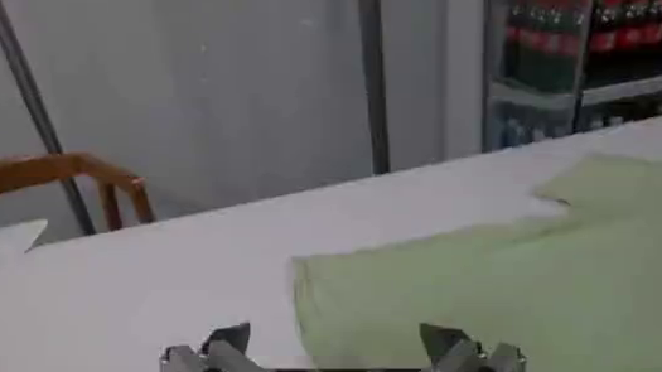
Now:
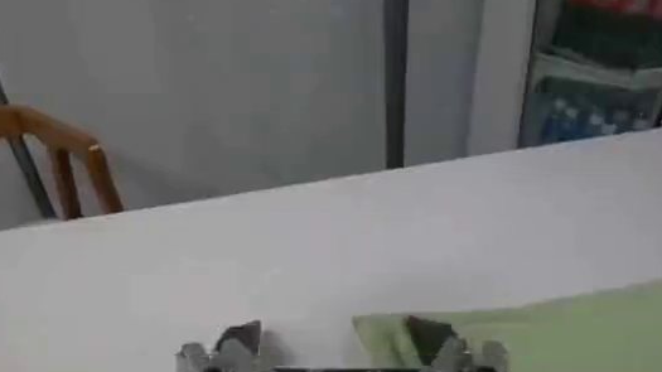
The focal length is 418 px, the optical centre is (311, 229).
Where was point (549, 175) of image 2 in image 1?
[428, 183]
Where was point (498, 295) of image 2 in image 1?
[369, 246]
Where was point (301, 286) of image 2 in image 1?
[270, 249]
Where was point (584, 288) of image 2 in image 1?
[414, 240]
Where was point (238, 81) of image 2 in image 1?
[245, 119]
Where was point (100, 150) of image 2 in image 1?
[140, 182]
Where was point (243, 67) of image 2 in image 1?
[249, 107]
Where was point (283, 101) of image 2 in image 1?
[283, 133]
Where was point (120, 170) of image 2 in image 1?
[150, 198]
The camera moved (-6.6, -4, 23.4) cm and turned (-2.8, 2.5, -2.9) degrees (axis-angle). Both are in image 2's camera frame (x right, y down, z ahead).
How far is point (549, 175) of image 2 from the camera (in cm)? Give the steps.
Match in image 1: (428, 183)
Lens distortion: small
With the camera's turn undone = (428, 183) rotated by (2.8, -2.5, 2.9) degrees = (412, 168)
Parallax in x = 412 - 549 = -137 px
Pixels from centre = 412 - 311 = 101 px
Depth = (focal length × move right - pixels from centre × move ahead) / parallax = (418 × (-6.6) - 101 × 23.4) / (-137) = (-2758.8 - 2363.4) / (-137) = -5122.2 / (-137) = 37.4 cm
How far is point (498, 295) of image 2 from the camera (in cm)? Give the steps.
Match in image 1: (369, 246)
Lens distortion: small
With the camera's turn undone = (369, 246) rotated by (2.8, -2.5, 2.9) degrees = (350, 228)
Parallax in x = 350 - 498 = -148 px
Pixels from centre = 350 - 311 = 39 px
Depth = (focal length × move right - pixels from centre × move ahead) / parallax = (418 × (-6.6) - 39 × 23.4) / (-148) = (-2758.8 - 912.6) / (-148) = -3671.4 / (-148) = 24.8 cm
